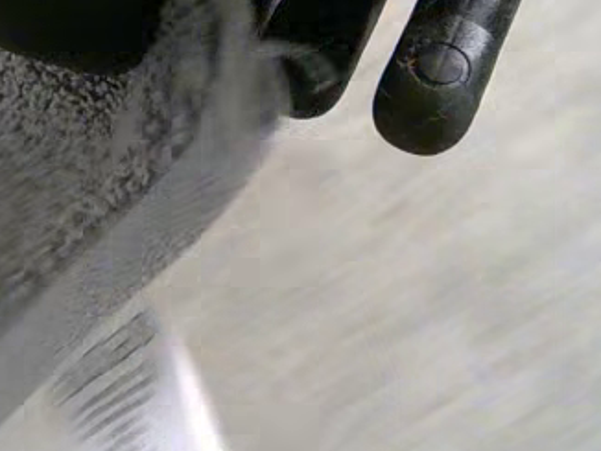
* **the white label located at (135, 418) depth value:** 0.55 metres.
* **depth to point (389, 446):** 0.60 metres.
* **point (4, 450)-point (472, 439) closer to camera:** Point (4, 450).
